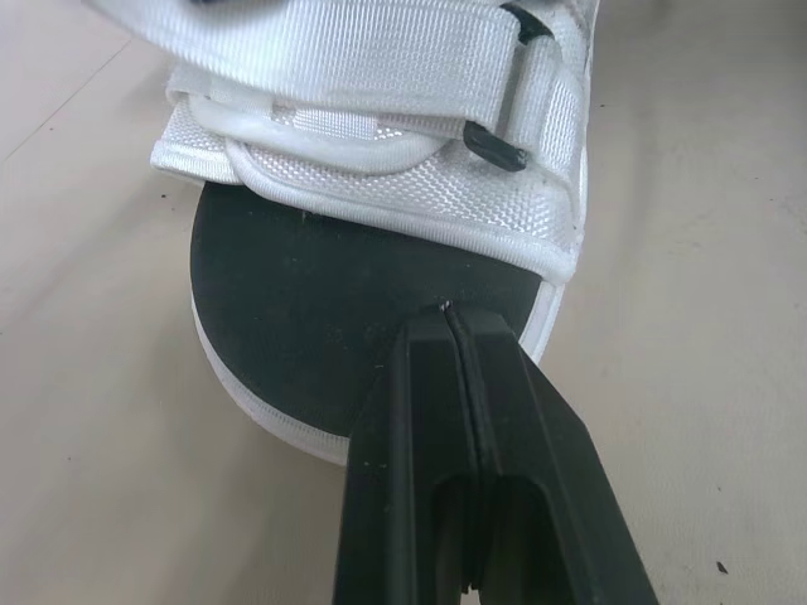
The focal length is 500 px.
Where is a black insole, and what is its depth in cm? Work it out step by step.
Pixel: (304, 295)
Endpoints: (316, 427), (373, 228)
Apparent size = √((373 − 316)² + (427 − 228)²) = 207 px
Actual size ≈ 4.1 cm
Depth = focal length × actual size / apparent size = 500 × 4.1 / 207 = 9.9 cm
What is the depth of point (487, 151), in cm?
8.8
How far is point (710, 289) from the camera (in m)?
0.118
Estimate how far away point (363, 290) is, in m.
0.096
